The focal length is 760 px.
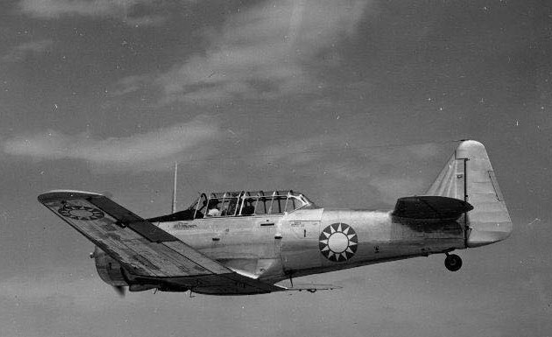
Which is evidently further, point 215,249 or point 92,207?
point 215,249

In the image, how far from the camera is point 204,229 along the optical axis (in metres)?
16.7

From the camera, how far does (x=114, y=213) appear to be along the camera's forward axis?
42.3ft

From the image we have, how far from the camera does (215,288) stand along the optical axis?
55.4 ft

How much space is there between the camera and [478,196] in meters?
15.4

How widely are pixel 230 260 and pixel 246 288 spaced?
0.98m

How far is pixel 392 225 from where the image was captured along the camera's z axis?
50.3 feet

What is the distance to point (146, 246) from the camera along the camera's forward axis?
47.2 feet

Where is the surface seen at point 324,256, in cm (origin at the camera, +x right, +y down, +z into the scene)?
(102, 185, 1579)

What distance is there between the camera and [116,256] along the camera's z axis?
49.2ft

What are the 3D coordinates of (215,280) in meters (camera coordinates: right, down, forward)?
(-1.29, 2.40, 16.19)

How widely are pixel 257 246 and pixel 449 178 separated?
14.1 feet

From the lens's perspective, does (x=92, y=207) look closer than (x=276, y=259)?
Yes

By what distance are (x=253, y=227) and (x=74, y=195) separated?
504cm

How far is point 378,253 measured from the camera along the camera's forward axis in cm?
1548

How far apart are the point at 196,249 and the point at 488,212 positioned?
620 centimetres

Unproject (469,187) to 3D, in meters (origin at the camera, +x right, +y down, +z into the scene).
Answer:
(3.99, 0.40, 15.59)

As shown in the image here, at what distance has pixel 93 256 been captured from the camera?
1736cm

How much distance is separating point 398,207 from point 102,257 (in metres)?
6.85

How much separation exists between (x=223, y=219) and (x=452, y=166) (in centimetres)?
506
